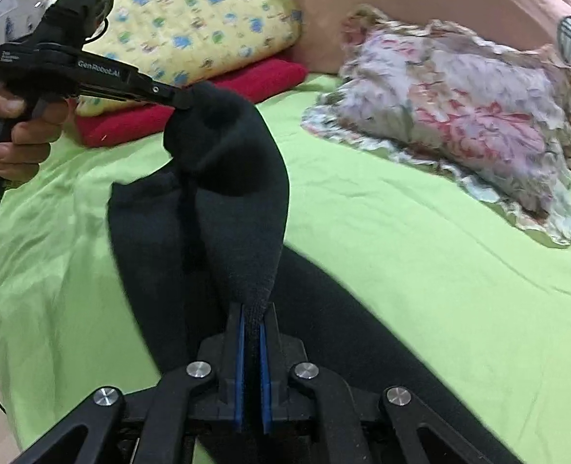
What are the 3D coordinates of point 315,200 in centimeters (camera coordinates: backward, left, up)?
(-33.7, -3.4, 3.6)

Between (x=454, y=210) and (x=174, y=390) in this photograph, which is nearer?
(x=174, y=390)

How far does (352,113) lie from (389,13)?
22.4 cm

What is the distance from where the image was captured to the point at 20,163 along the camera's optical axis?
0.156m

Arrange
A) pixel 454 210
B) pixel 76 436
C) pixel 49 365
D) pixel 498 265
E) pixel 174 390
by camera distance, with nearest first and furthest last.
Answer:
pixel 76 436, pixel 174 390, pixel 49 365, pixel 498 265, pixel 454 210

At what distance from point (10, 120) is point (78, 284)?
166mm

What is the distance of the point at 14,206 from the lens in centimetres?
32.1

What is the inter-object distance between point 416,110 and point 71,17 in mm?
419

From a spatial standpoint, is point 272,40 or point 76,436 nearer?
point 76,436

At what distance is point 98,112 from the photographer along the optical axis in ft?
1.348

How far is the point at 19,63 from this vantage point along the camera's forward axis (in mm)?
115

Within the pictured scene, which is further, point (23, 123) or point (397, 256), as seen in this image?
point (397, 256)

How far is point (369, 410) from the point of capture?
0.066 metres

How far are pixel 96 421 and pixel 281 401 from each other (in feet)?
0.151

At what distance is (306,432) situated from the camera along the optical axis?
64 mm

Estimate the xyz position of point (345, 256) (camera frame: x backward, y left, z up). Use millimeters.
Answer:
(-274, -56, -23)

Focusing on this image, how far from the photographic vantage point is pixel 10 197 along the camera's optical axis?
33.3 cm

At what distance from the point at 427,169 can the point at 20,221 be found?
0.576 metres

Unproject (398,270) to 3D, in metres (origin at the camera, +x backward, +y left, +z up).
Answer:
(-0.262, -0.105, -0.035)

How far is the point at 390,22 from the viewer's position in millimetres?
417

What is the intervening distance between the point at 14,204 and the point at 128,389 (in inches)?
14.81

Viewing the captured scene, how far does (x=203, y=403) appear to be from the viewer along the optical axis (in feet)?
0.216

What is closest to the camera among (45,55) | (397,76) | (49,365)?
(45,55)
